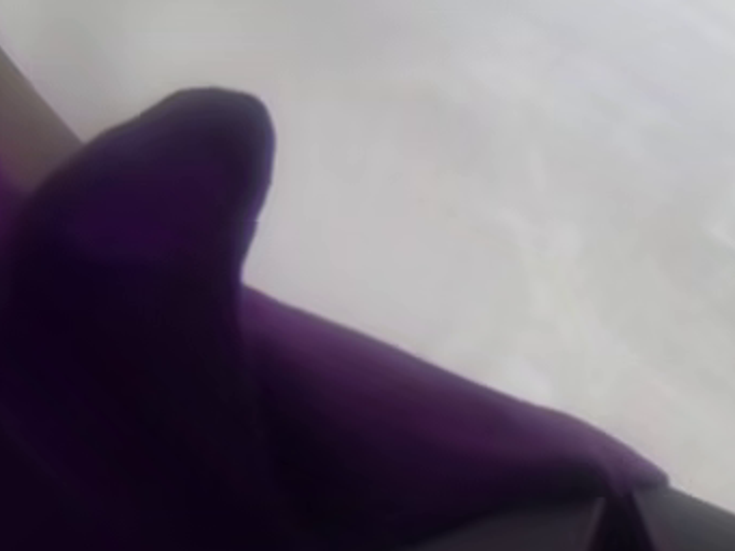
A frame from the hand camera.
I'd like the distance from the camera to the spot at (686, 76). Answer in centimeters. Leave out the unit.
40.8

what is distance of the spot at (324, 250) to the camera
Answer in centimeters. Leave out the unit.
45.7

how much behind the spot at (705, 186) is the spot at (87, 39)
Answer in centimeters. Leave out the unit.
15.5

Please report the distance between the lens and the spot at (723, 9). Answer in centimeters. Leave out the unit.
38.9

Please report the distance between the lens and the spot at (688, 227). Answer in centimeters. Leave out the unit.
41.6

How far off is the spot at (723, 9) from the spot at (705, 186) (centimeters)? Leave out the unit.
11.2

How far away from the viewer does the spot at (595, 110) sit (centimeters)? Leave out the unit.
44.0

